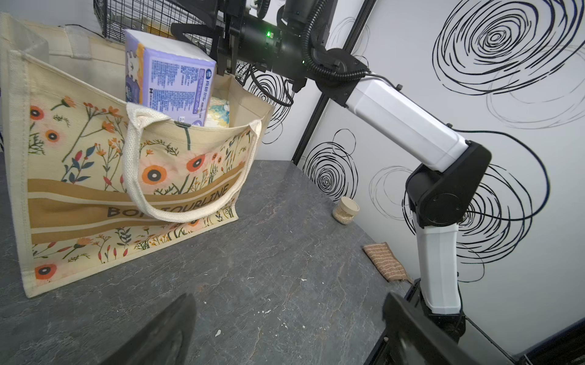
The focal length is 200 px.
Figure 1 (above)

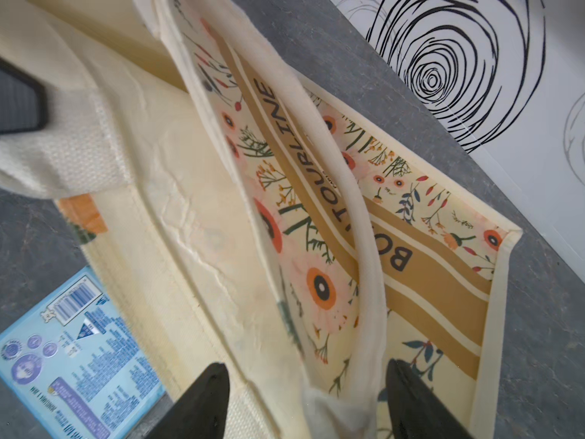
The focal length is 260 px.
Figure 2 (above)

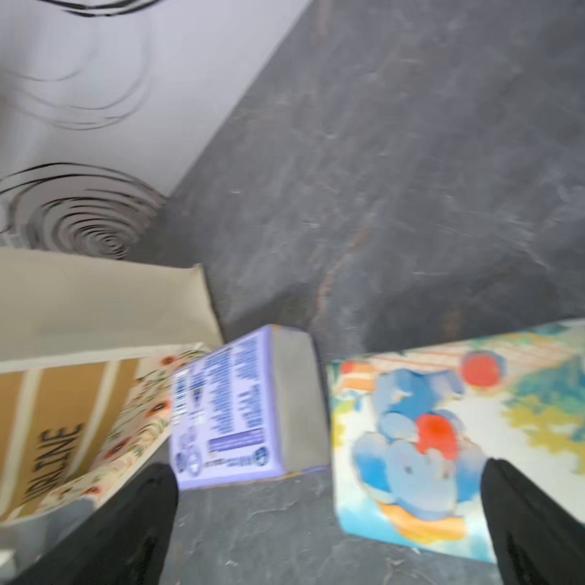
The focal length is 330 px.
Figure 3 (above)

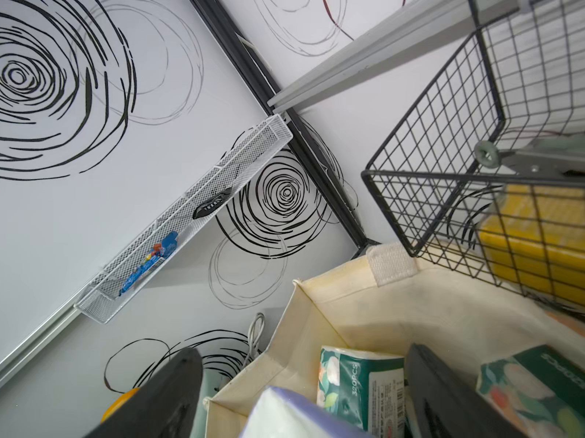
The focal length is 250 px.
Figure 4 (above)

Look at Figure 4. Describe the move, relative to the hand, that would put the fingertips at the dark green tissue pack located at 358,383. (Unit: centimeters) That's 4.6cm right, 12.2cm down and 6.5cm forward.
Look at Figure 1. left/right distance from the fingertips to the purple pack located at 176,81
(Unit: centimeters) Roughly 14.7cm left.
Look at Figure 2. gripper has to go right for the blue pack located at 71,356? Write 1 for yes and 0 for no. 0
